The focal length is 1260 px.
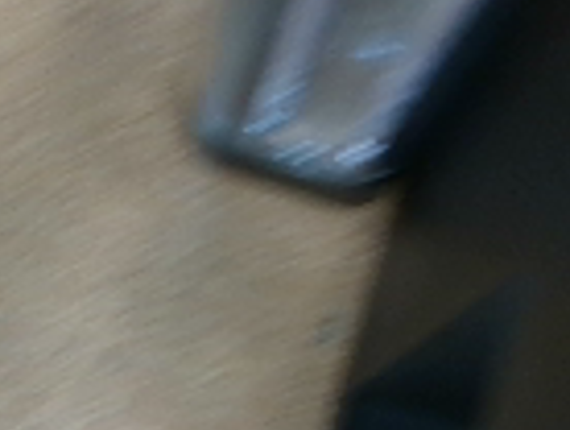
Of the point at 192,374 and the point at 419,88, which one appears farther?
the point at 192,374

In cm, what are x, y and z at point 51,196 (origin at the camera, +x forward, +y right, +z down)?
(42.8, -7.9, -0.6)

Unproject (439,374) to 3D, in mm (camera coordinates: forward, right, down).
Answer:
(334, 41, 42)

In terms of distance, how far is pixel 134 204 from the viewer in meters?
0.431

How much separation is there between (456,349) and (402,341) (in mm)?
37

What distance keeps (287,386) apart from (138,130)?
0.336ft

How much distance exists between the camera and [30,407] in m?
0.408

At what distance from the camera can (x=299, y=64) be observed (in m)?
0.249

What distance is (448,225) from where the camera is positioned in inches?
12.75

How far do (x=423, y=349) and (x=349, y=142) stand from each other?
0.068m

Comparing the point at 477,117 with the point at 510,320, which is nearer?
the point at 510,320

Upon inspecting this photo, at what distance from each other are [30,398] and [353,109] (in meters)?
0.198

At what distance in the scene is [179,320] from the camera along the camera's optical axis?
42.3 cm

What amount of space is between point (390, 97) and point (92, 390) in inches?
8.03

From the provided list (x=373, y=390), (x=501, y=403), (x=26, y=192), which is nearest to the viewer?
(x=501, y=403)

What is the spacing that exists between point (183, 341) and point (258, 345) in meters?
0.025

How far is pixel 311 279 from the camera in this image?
43.3 cm

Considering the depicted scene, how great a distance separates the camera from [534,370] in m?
0.210

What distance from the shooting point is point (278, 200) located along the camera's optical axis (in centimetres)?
43.9

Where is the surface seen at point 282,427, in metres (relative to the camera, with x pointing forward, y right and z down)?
(0.418, -0.001, 0.071)

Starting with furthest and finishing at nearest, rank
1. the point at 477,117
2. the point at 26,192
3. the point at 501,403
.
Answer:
the point at 26,192 → the point at 477,117 → the point at 501,403

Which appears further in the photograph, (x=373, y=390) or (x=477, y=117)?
(x=373, y=390)

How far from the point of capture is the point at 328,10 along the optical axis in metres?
0.226
